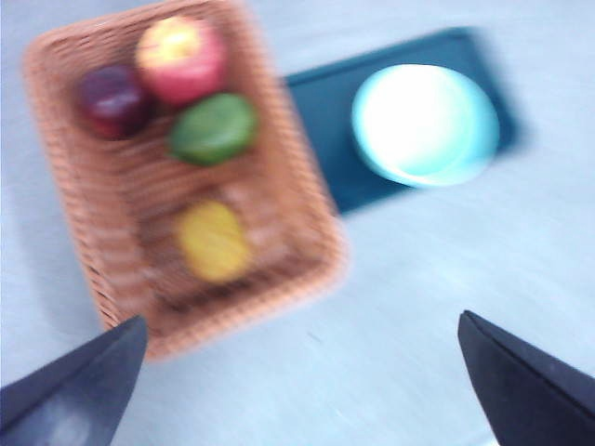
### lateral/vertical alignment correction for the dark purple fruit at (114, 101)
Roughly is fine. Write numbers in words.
left: one hundred sixty millimetres; up: forty-two millimetres

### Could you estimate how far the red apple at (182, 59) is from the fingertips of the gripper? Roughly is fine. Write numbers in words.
three hundred six millimetres

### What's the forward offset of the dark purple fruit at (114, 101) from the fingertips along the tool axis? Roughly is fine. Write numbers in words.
two hundred sixty-three millimetres

